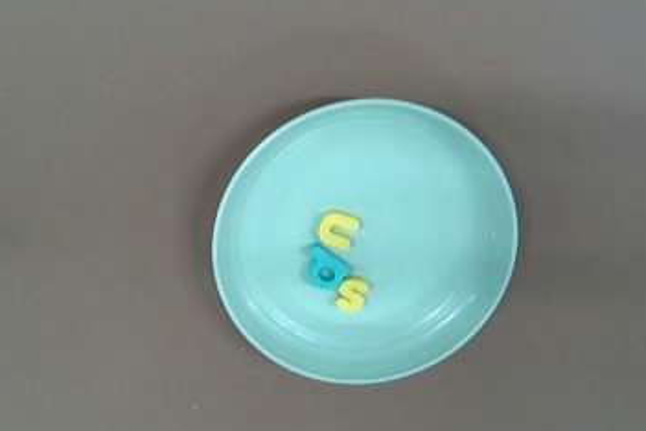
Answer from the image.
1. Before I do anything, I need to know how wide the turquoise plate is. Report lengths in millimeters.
197 mm
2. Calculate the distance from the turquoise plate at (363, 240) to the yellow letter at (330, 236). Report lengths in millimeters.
24 mm
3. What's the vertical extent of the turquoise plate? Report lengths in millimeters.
20 mm
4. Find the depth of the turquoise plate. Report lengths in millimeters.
479 mm
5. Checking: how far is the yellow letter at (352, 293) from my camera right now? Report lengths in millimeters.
485 mm
